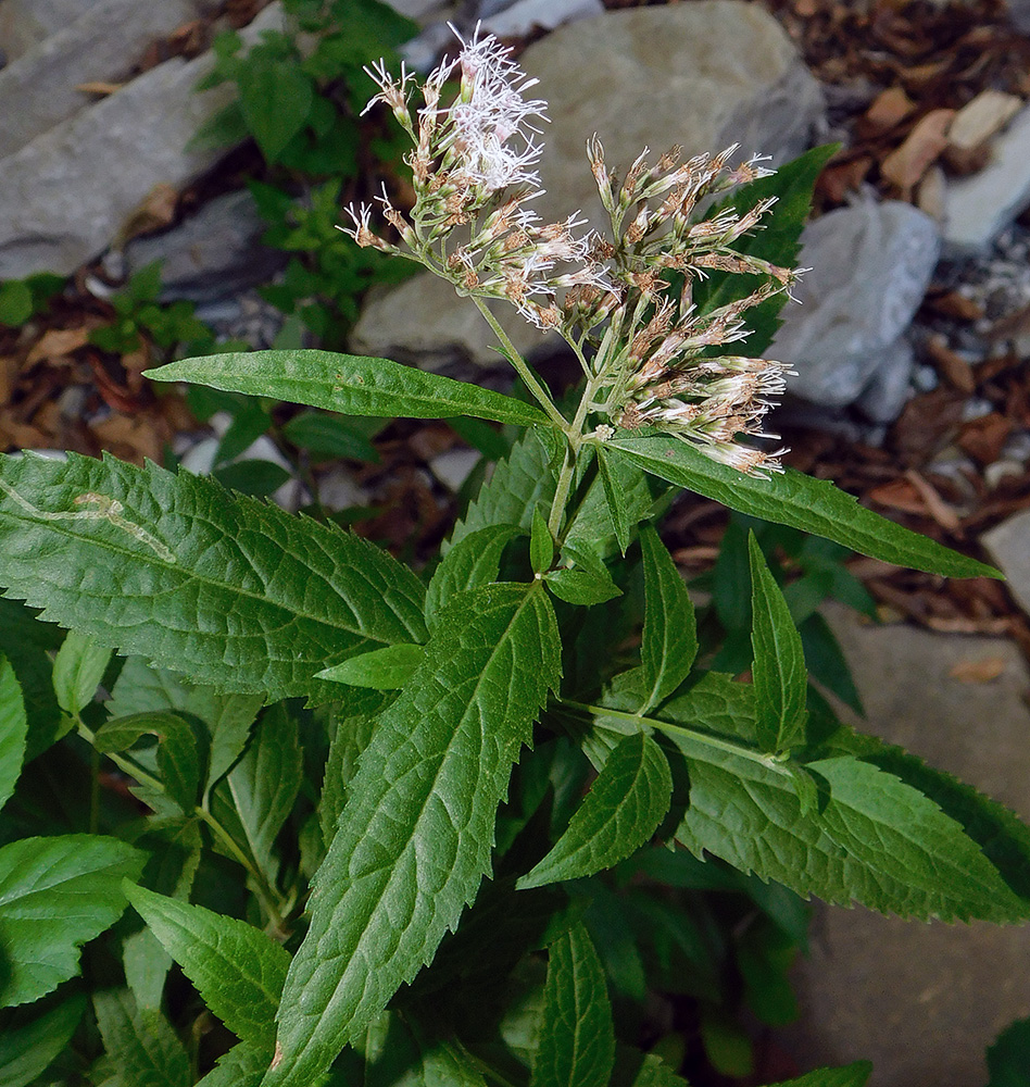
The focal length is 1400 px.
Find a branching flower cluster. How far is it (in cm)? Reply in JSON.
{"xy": [591, 269], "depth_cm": 23.0}
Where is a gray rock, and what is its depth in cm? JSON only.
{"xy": [857, 303], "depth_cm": 53.7}
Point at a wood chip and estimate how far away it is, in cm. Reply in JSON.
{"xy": [918, 151], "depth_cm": 60.6}
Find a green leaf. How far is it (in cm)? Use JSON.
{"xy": [348, 386], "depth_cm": 21.8}
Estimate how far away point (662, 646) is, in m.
0.247
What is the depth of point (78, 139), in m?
0.564
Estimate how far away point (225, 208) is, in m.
0.572
